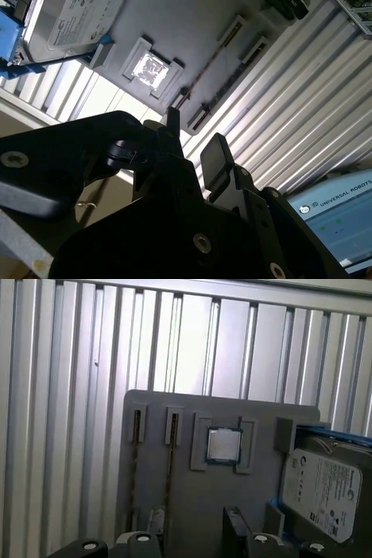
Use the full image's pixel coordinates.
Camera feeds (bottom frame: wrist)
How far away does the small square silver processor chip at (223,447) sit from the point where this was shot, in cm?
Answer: It's about 31.7 cm away.
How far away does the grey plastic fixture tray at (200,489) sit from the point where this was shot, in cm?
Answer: It's about 33.0 cm away.
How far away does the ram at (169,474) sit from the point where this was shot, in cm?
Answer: It's about 32.4 cm away.
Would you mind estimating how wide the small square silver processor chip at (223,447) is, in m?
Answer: Probably around 0.033 m.
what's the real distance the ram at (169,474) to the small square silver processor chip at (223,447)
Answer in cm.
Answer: My estimate is 6.2 cm.
